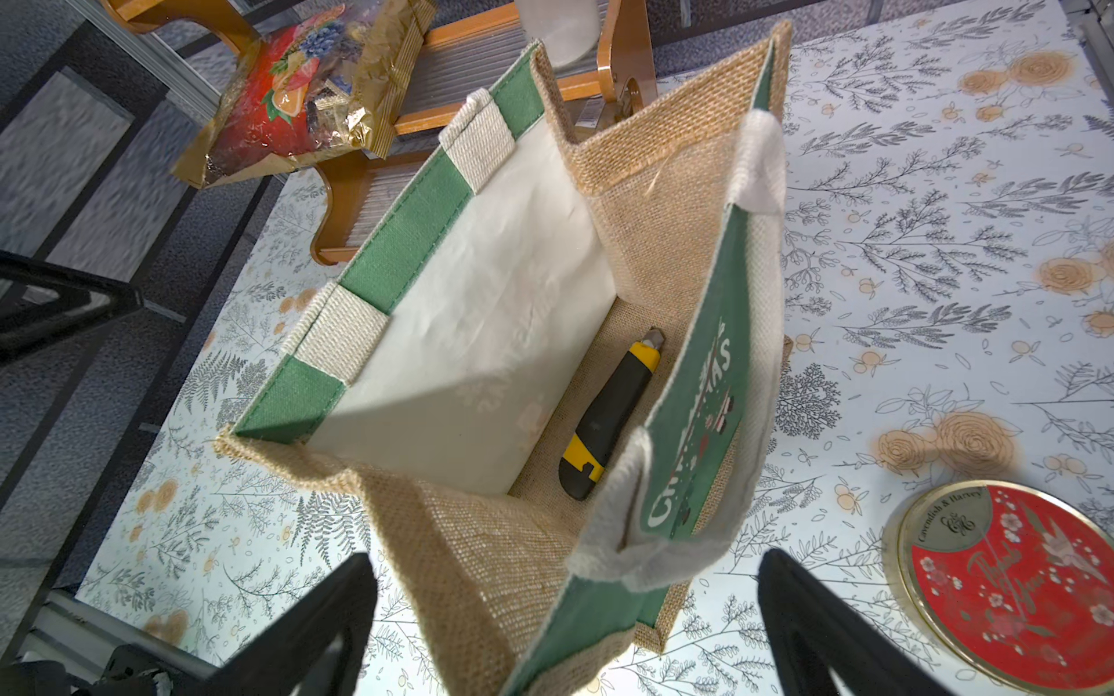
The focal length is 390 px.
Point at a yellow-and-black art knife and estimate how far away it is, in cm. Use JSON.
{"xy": [608, 415], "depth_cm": 35.6}
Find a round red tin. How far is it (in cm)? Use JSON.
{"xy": [1013, 579], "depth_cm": 21.4}
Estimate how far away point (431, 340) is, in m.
0.235
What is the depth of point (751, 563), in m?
0.285
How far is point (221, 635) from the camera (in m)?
0.413
